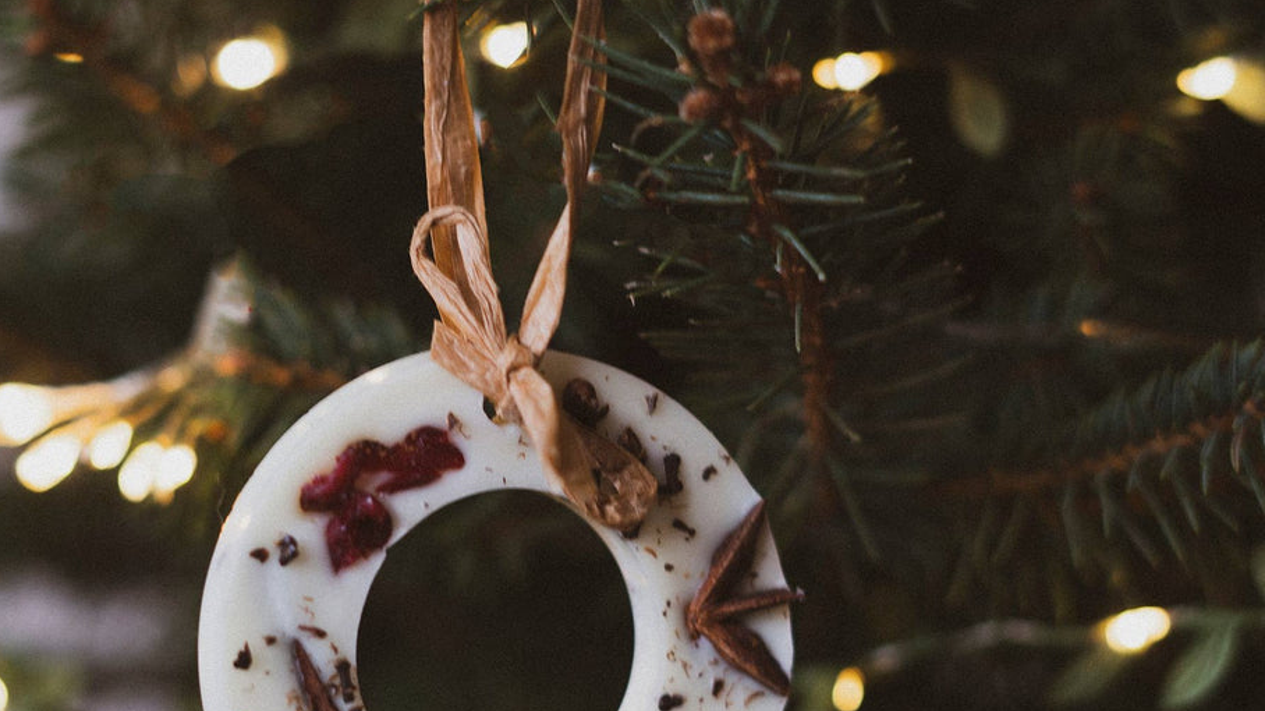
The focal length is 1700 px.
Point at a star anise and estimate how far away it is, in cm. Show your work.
Location: (730, 609)
Opposite edges: (730, 531), (750, 676)
Apparent size = √((750 − 730)² + (676 − 531)²) = 146 px
True size ≈ 2.0 cm
Distance = focal length × true size ÷ apparent size = 1700 × 2.0 ÷ 146 = 23.3 cm
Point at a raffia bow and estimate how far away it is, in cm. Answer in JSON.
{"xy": [472, 258], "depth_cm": 22.1}
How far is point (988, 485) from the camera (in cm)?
27.1
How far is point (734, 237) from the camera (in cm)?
22.3
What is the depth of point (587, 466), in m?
0.22
